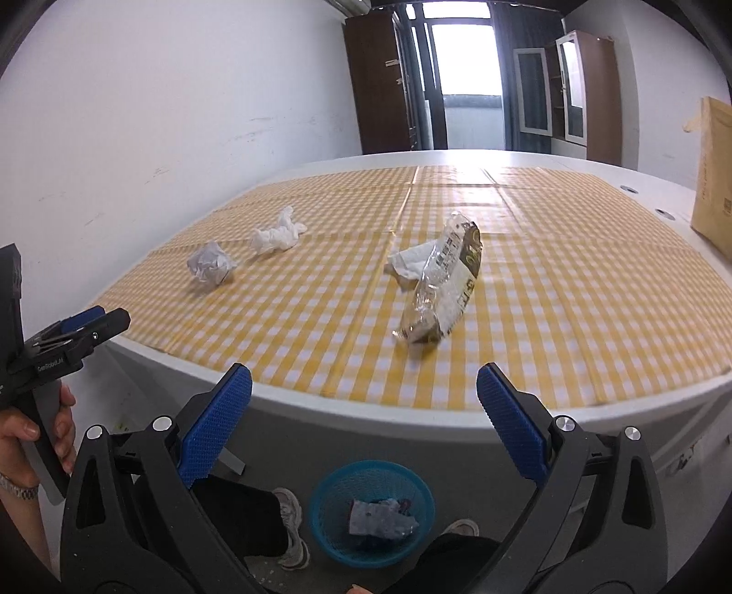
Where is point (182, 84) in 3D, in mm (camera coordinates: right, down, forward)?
(-611, -695, 601)

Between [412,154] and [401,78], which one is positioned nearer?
[412,154]

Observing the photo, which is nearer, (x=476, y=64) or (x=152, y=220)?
(x=152, y=220)

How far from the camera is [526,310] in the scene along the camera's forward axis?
0.716 feet

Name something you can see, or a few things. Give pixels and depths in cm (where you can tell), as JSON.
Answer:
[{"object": "crumpled grey paper ball", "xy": [211, 267], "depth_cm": 31.6}, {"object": "blue mesh basket", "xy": [370, 511]}, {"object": "flat white tissue", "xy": [409, 262], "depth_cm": 29.0}, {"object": "shiny snack wrapper", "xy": [446, 290], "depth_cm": 23.0}]

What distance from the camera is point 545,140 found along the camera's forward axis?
2363 millimetres

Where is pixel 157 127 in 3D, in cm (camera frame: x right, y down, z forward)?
(-62.6, -49.4, 57.0)

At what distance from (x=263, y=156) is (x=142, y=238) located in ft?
2.285

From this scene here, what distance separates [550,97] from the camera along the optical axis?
192.9 centimetres

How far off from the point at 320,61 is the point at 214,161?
4.226 feet

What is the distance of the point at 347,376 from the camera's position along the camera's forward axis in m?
0.196

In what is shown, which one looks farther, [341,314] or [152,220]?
[152,220]

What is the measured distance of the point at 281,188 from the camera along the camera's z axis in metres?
0.824

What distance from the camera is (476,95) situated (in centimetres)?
271.1

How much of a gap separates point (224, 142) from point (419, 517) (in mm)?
1335

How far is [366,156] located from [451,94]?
2.786 metres

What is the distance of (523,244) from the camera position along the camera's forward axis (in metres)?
0.313

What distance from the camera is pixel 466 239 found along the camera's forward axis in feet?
0.905
